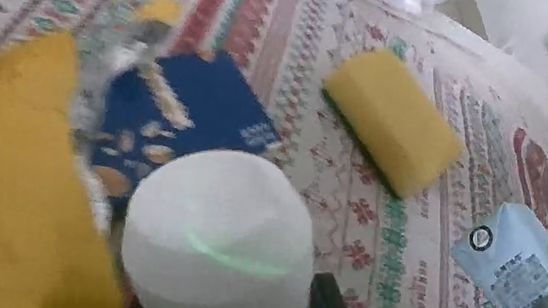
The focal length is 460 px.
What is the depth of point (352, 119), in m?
0.26
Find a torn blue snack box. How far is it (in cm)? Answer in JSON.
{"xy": [174, 121], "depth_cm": 18.6}
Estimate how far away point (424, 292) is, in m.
0.24
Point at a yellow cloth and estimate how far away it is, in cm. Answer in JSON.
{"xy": [10, 196], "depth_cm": 14.1}
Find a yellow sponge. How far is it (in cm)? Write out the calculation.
Pixel: (391, 121)
Edges: (348, 58), (435, 180)
Size in pixels = √((435 - 348)² + (180 - 58)²) = 150 px
Actual size ≈ 8.7 cm
Depth = focal length · actual size / size in pixels = 460 · 8.7 / 150 = 26.7 cm
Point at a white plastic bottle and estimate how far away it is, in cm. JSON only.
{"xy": [223, 270], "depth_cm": 7.8}
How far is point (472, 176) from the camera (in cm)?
31.9
